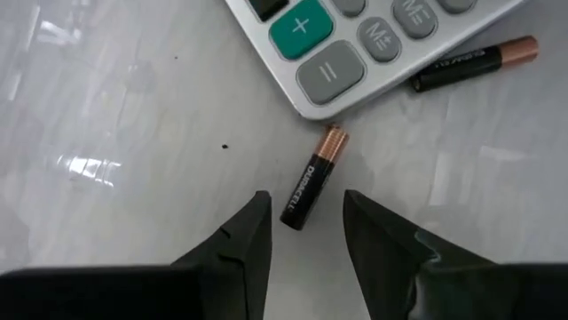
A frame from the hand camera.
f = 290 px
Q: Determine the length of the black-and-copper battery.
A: 0.044 metres
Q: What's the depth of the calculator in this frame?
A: 0.108 metres
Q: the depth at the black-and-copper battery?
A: 0.114 metres
